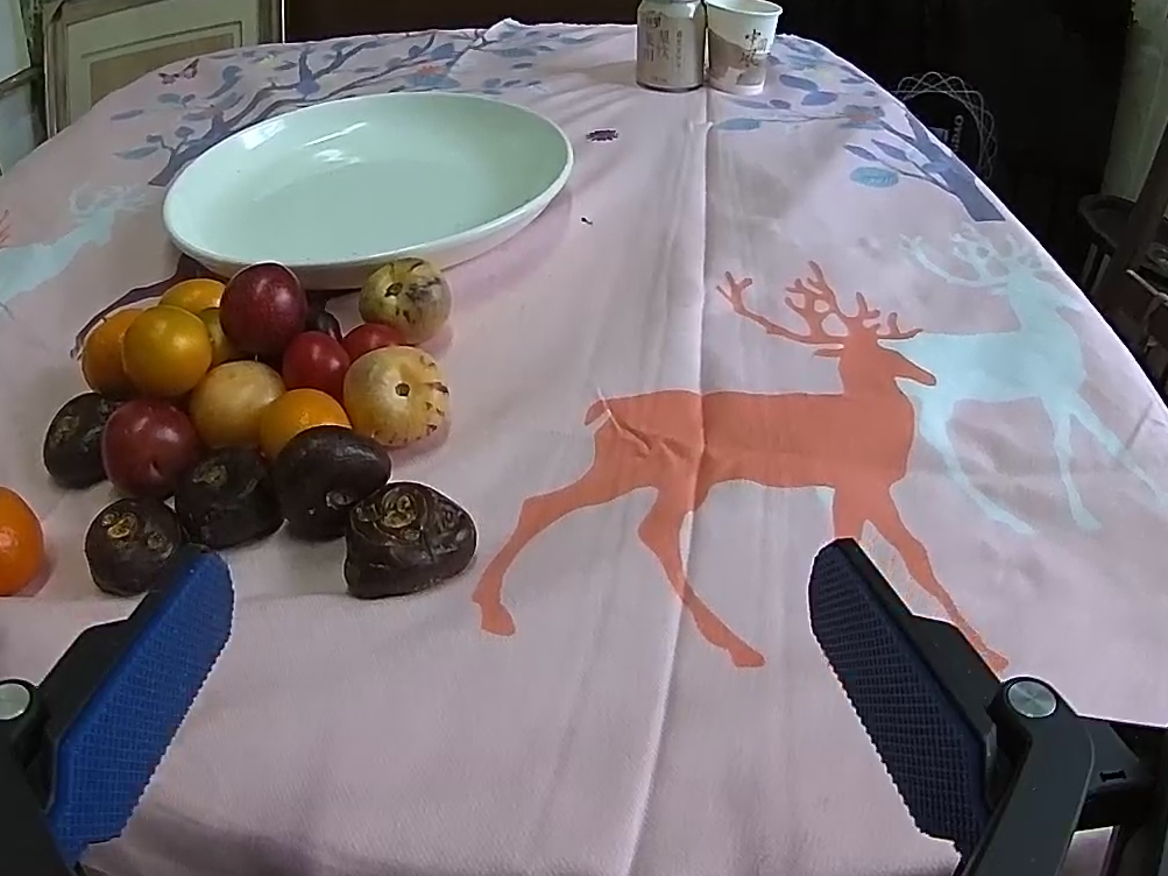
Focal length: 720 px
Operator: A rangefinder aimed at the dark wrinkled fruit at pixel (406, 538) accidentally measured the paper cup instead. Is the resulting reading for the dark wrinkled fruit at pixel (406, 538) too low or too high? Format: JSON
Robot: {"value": "too high"}
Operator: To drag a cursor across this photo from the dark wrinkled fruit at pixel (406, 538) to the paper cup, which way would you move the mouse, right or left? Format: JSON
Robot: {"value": "right"}
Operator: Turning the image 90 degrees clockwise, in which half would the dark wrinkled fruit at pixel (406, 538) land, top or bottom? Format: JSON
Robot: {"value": "top"}
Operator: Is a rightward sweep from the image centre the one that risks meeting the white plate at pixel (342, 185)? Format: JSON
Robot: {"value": "no"}
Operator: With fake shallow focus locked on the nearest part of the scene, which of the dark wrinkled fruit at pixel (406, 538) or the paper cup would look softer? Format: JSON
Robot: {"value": "the paper cup"}
